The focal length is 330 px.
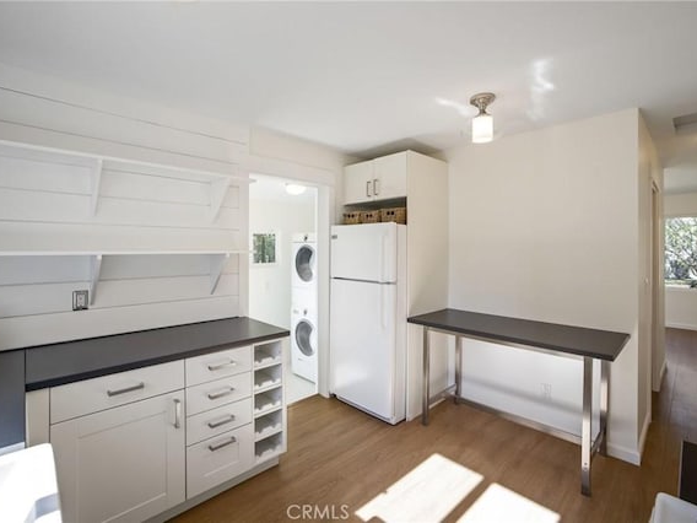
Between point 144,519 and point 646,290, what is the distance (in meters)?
3.48

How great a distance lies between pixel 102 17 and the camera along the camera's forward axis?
137cm

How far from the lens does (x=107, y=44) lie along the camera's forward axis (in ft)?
5.08

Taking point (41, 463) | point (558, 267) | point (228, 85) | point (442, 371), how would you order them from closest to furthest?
point (41, 463), point (228, 85), point (558, 267), point (442, 371)

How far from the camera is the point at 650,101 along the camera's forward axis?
2.04m

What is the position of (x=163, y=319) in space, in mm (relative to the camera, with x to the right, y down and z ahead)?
(-1213, 384, 2233)

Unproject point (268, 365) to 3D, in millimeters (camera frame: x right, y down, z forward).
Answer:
(-499, 646, 2096)

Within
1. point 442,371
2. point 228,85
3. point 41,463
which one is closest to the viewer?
point 41,463

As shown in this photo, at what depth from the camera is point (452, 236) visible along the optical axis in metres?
3.15

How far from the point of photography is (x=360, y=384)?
2.92 metres

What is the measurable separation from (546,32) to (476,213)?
1676 mm

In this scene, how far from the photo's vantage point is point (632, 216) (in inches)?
85.2

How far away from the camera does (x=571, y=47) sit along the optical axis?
4.94 ft

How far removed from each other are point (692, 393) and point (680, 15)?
3616 millimetres

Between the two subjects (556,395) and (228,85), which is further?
(556,395)

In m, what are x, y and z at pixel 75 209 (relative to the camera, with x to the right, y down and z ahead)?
(-1.53, -0.29, 1.92)

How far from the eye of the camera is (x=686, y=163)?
3.63 metres

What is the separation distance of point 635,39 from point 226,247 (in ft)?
8.36

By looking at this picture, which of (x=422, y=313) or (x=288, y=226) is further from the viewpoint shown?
(x=288, y=226)

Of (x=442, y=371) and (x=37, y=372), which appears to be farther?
(x=442, y=371)

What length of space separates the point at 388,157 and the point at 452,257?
1106 millimetres

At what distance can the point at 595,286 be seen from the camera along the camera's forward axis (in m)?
2.33

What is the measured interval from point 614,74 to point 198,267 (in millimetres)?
2761
